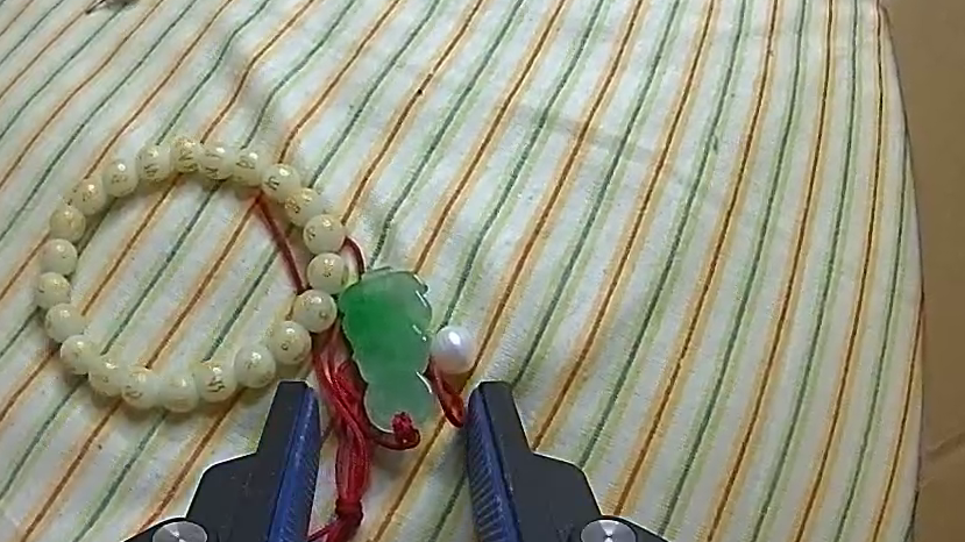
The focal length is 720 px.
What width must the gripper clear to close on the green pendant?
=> 1.3 centimeters
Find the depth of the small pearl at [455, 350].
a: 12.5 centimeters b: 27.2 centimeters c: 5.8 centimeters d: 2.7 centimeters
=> a: 12.5 centimeters
